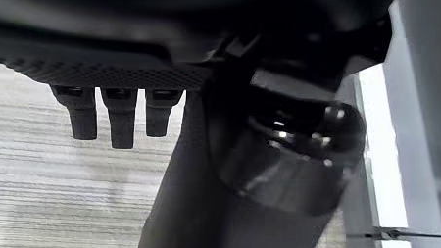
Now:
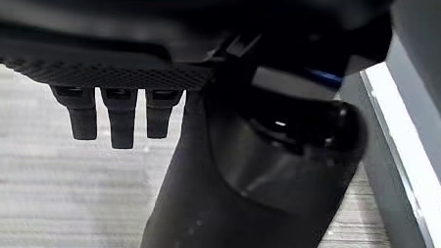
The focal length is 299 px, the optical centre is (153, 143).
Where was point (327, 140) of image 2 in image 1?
on the gripper
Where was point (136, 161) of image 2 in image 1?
hidden
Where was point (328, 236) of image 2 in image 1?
hidden
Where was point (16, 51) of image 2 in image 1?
on the gripper
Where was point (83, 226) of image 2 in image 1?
[57, 115]
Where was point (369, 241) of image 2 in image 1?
hidden
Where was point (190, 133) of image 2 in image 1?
on the gripper
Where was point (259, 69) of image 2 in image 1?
on the gripper
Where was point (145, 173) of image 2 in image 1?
hidden
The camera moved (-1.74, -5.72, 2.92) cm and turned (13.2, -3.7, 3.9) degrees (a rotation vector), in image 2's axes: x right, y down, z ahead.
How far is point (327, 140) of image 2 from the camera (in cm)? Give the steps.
Match in image 1: it moves with the camera, so can't triangulate
Estimated depth ≈ 5.1 cm
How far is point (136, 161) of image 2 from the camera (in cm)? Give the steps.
Match in image 1: hidden, so can't triangulate
Estimated depth ≈ 58.6 cm
